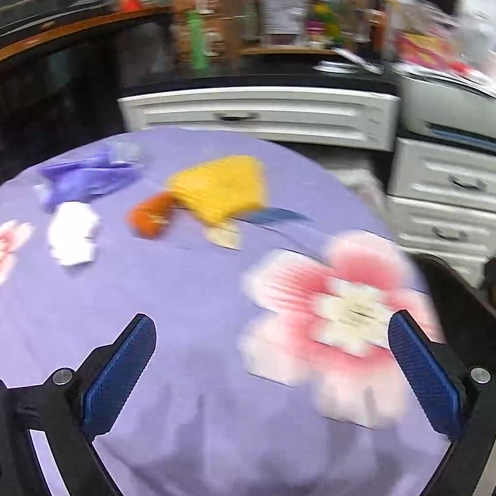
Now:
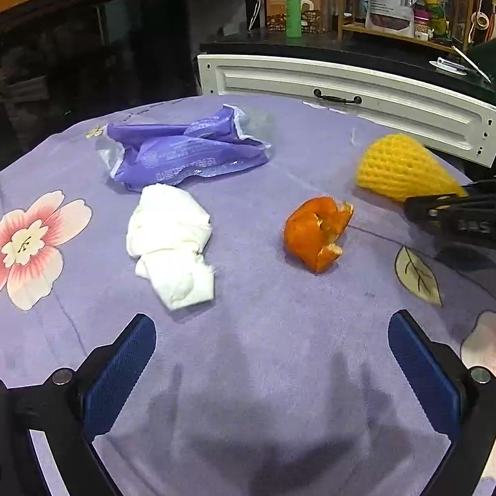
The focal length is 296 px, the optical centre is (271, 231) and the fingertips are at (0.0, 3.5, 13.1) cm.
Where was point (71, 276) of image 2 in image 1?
[21, 266]
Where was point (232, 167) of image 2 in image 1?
[117, 184]
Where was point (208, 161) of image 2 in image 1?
[99, 182]
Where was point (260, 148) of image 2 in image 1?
[133, 168]
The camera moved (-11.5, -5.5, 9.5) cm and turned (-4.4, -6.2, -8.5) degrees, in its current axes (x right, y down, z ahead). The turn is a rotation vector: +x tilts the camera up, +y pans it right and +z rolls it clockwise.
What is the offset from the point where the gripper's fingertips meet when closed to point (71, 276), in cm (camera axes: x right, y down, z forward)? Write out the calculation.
Match in image 1: (21, 266)
Lens distortion: too large to triangulate
Estimated depth ≈ 19.0 cm
Right of the camera ≈ -15.5 cm
Down from the camera ≈ 3.5 cm
Offset = (right, down, depth) - fingertips = (-15.5, 3.5, 19.0) - (0.0, 3.5, 13.1) = (-15.5, 0.0, 5.9) cm
Would closing now pinch that exact spot? no
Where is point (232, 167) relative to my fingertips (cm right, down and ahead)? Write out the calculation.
Match in image 1: (117, 184)
Lens distortion: too large to triangulate
Estimated depth ≈ 26.1 cm
Right of the camera ≈ -3.5 cm
Down from the camera ≈ -5.8 cm
Offset = (right, down, depth) - fingertips = (-3.5, -5.8, 26.1) - (0.0, 3.5, 13.1) = (-3.5, -9.3, 13.0) cm
Would closing now pinch that exact spot? no
